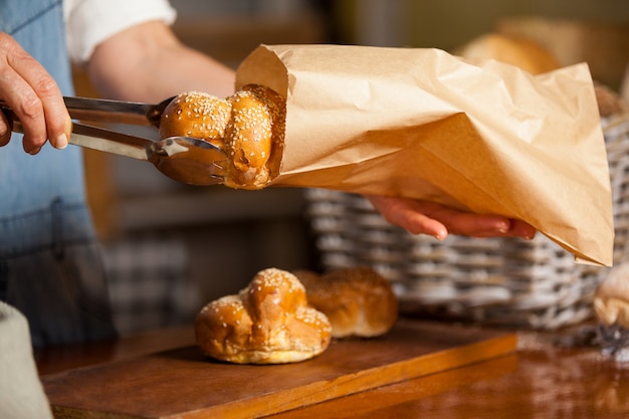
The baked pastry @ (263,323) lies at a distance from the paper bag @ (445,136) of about 21.5 centimeters.
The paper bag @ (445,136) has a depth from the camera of 111.5 centimeters.
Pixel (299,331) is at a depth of 116.8 centimeters.
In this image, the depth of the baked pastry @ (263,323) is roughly 115.7 centimeters.
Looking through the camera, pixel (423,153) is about 113.4 centimeters away.
